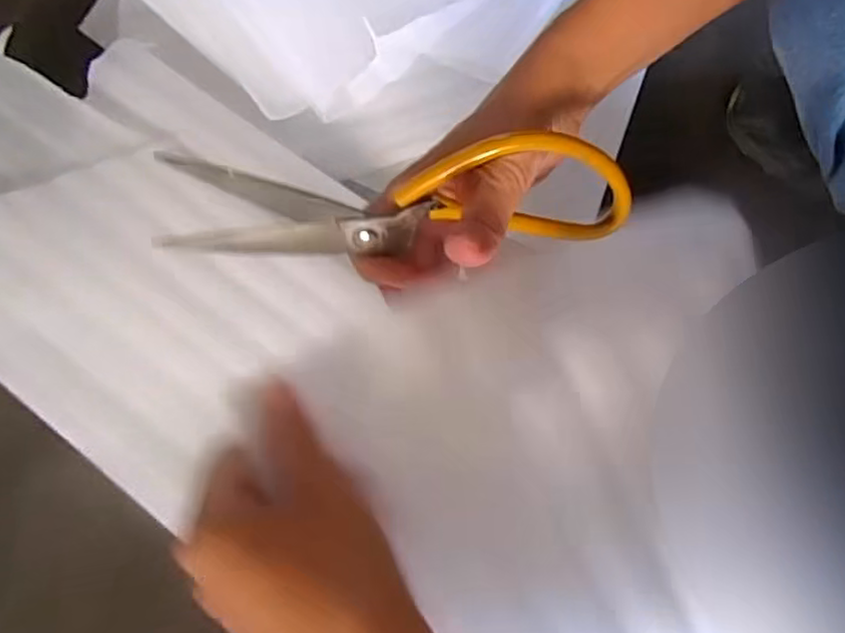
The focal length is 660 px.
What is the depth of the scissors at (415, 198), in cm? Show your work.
Edge pixels: (157, 241), (631, 214)
Actual size parallel to the image plane ≈ 20.0 cm
Apparent size = √((631 − 157)² + (241 − 214)²) = 475 px
Depth = focal length × actual size / apparent size = 660 × 20.0 / 475 = 27.8 cm
